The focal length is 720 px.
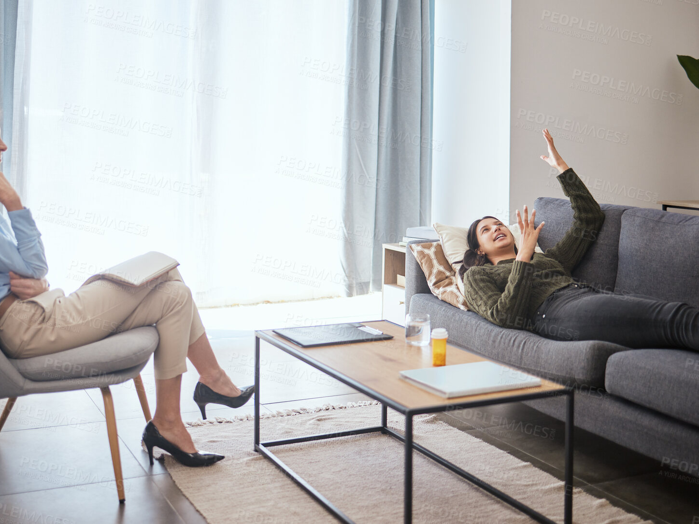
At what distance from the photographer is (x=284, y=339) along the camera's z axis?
2.24 metres

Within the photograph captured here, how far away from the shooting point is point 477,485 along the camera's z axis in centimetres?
206

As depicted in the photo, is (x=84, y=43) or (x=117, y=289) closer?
(x=117, y=289)

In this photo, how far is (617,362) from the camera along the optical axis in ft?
6.83

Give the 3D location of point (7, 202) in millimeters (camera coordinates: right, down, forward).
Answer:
(-962, -167, 2022)

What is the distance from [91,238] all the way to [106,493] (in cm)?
234

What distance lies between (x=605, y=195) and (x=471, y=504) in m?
2.80

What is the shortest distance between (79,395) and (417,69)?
290 centimetres

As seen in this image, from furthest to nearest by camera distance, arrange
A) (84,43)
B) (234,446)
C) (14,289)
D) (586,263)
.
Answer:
(84,43) → (586,263) → (234,446) → (14,289)

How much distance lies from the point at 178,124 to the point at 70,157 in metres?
0.64

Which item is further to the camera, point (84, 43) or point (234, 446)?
point (84, 43)

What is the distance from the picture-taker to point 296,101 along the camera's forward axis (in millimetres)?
4538

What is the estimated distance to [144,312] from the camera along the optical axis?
2185mm

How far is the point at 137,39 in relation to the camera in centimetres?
408

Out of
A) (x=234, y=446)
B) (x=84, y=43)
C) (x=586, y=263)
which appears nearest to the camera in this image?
(x=234, y=446)

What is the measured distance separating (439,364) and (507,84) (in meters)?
2.47

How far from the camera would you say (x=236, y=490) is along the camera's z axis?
6.69ft

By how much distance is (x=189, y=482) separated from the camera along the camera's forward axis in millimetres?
2082

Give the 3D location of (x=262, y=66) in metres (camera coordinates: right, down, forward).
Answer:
(-0.53, -1.20, 4.42)

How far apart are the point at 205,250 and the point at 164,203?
1.22 ft

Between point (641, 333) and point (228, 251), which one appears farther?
point (228, 251)

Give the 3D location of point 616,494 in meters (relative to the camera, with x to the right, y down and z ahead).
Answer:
(0.74, 0.64, 2.02)

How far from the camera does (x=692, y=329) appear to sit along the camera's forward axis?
2131 mm
